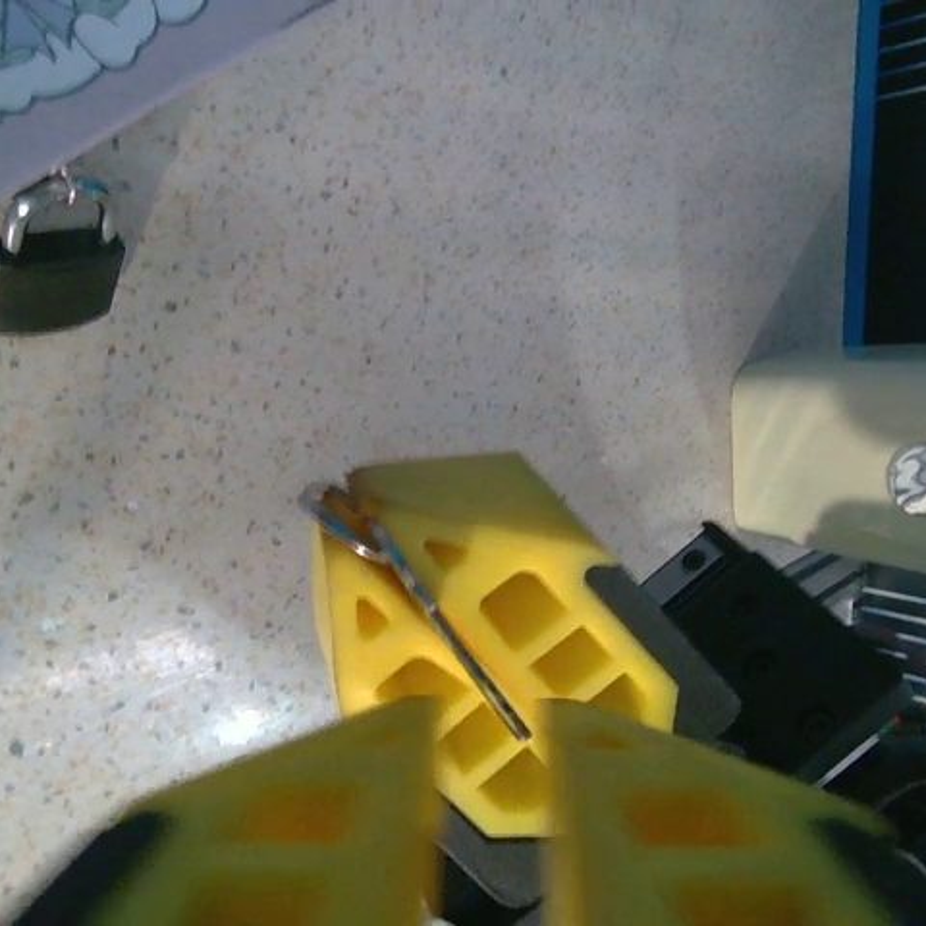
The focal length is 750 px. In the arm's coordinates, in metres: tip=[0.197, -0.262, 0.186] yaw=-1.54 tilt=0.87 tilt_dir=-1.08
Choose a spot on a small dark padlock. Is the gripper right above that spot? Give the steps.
Small dark padlock: pixel (47, 280)
Spot straight below the gripper: (365, 679)
Error right in the picture ≈ -0.004 m
Error up in the picture ≈ 0.068 m
Picture right, in the arm's axes = (cos(yaw), sin(yaw)) = (cos(-1.54), sin(-1.54)) = (0.031, -1.000)
Picture up, in the arm's axes = (-sin(yaw), cos(yaw)) = (1.000, 0.031)
Move = error right × picture right + error up × picture up = -0.004 × (0.031, -1.000) + 0.068 × (1.000, 0.031) = (0.068, 0.006) m
Goal = tip + move = (0.197, -0.262) + (0.068, 0.006) = (0.265, -0.256) m
Length of the move = √(0.068² + 0.006²) = 0.068 m
Lined up (within 0.02 m)? 0.068 ≥ 0.02, so no
